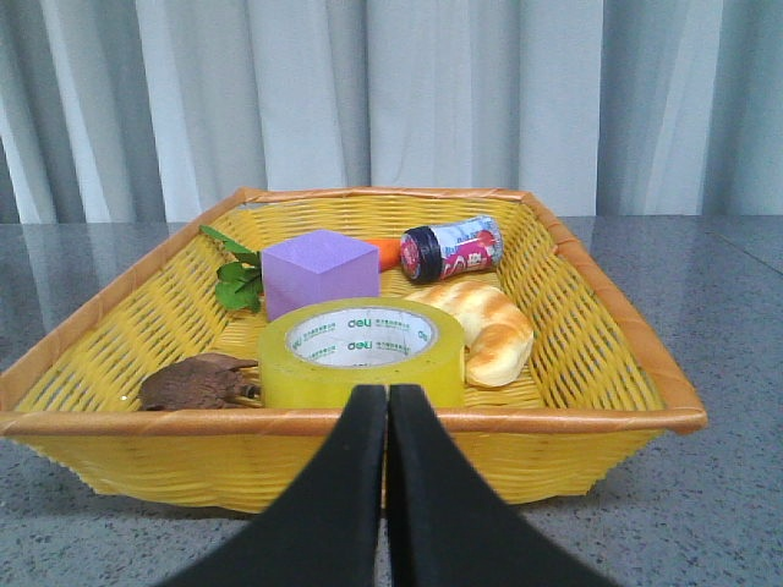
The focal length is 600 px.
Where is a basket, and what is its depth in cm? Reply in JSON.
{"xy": [600, 388], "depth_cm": 28.8}
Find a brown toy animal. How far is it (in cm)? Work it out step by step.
Pixel: (202, 382)
Edges: (141, 383), (245, 379)
Size in pixels = sqrt((245 - 141)^2 + (383 - 379)^2) = 104 px
Actual size: about 5.3 cm
Distance from the camera = focal length * actual size / size in pixels = 600 * 5.3 / 104 = 30.6 cm
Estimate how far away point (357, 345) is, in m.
0.359
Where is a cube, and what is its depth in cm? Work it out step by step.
Pixel: (322, 265)
Edges: (263, 282), (378, 256)
Size in pixels = sqrt((378 - 263)^2 + (282 - 256)^2) = 118 px
Actual size: about 8.2 cm
Distance from the camera = focal length * actual size / size in pixels = 600 * 8.2 / 118 = 41.7 cm
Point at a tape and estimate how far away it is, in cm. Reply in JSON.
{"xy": [322, 349], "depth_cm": 34.8}
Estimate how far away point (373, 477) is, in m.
0.080
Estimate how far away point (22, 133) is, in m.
0.714
